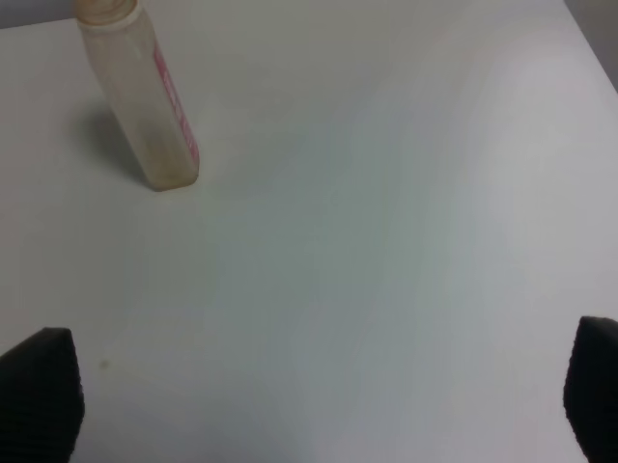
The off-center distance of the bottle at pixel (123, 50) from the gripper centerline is 4.2 in left.
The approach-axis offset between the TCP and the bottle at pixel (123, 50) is 9.8 in.
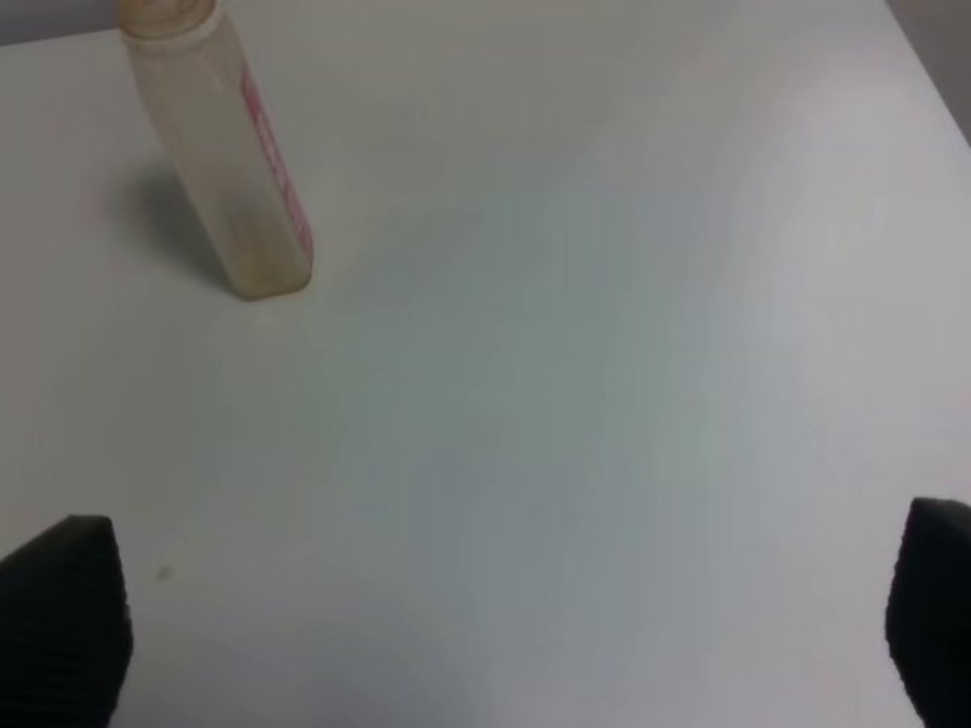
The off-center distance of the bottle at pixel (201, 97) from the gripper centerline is 4.2 in left.
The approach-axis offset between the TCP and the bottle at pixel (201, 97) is 9.9 in.
